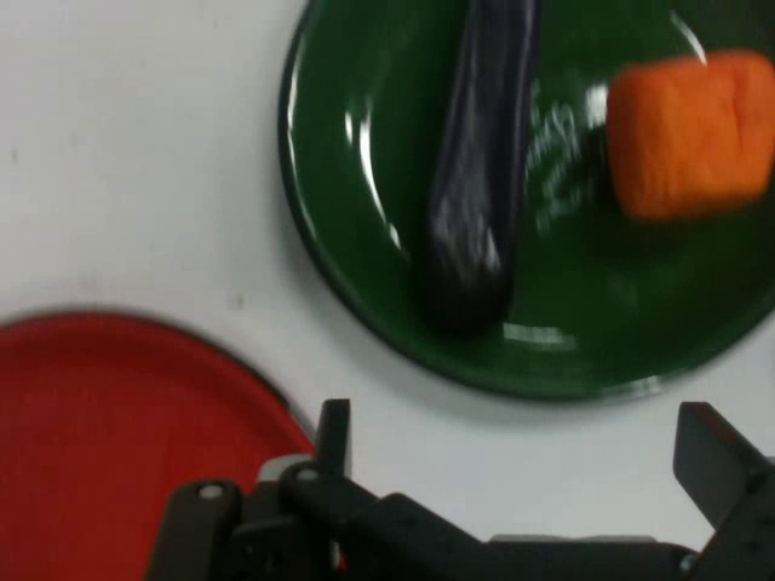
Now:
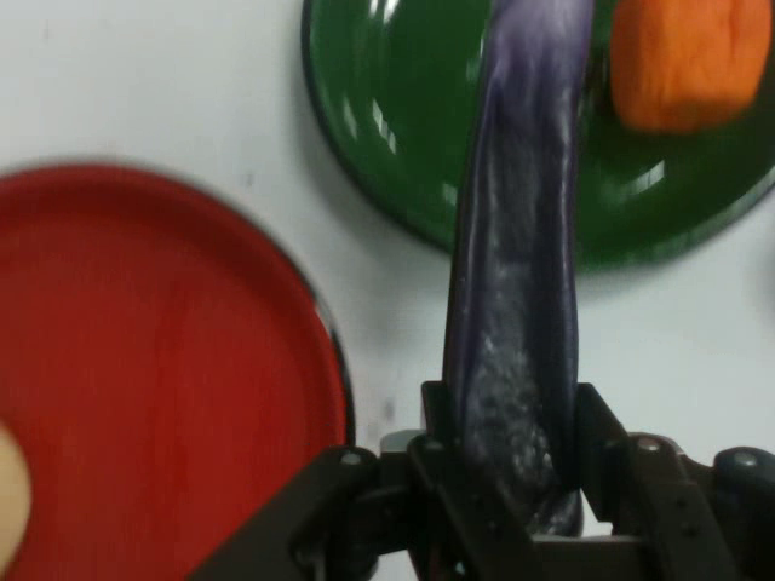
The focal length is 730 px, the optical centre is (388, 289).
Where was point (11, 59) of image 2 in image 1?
out of view
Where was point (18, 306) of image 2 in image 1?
[18, 502]
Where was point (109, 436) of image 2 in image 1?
out of view
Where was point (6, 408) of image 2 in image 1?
out of view
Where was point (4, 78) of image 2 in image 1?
out of view
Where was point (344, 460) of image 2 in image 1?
on the gripper
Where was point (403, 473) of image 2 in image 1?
on the gripper
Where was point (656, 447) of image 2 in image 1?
on the gripper
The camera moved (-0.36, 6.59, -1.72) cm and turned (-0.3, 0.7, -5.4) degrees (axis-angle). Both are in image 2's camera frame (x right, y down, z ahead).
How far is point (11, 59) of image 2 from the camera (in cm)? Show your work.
In image 1: out of view, so can't triangulate
Depth by eye ≈ 34.2 cm
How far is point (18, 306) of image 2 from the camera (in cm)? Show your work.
In image 1: (18, 502)
Lens distortion: small
Corrected for the turn = (18, 502) rotated by (0.3, -0.7, 5.4) degrees = (-11, 463)
Disparity in y = 463 - 306 = 157 px
Pixels from centre = 463 - 289 = 174 px
Depth = (focal length × move down - pixels from centre × move ahead) / disparity = (730 × 6.59 - 174 × (-1.72)) / 157 = (4810.7 - (-299.28)) / 157 = 5109.98 / 157 = 32.5 cm
